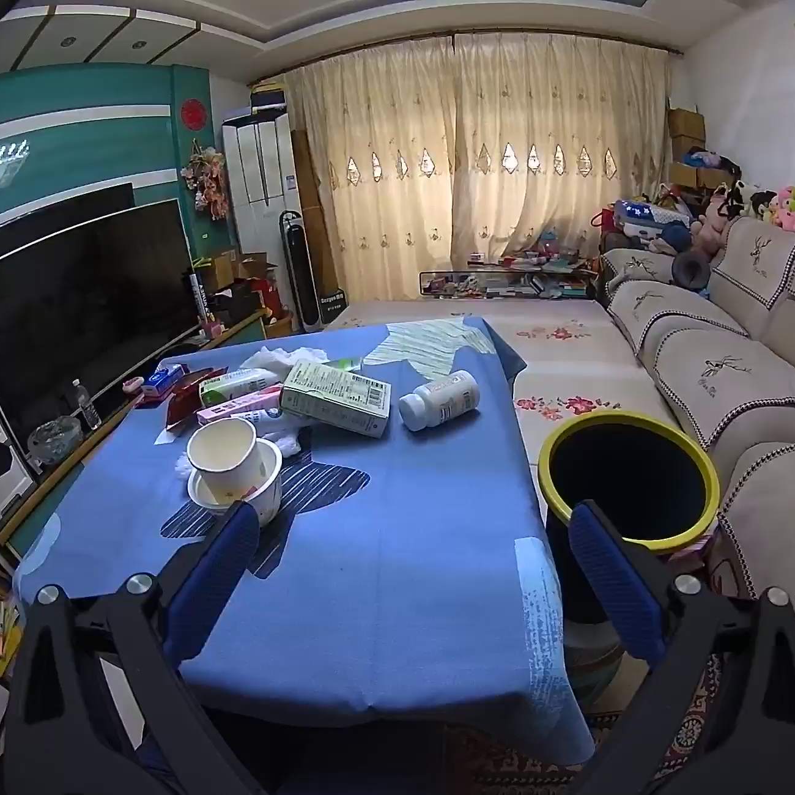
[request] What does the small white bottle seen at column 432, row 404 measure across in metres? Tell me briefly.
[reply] Somewhere near 0.044 metres.
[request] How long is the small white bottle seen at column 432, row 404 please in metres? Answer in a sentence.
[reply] I'd say 0.092 metres.
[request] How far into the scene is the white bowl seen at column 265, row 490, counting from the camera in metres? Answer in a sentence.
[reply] The white bowl seen at column 265, row 490 sits about 0.286 metres away.
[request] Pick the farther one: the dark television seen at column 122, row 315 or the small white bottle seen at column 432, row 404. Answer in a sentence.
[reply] The dark television is further.
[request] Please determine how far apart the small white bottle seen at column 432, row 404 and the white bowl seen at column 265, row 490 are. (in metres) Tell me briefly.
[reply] Just about 0.193 metres.
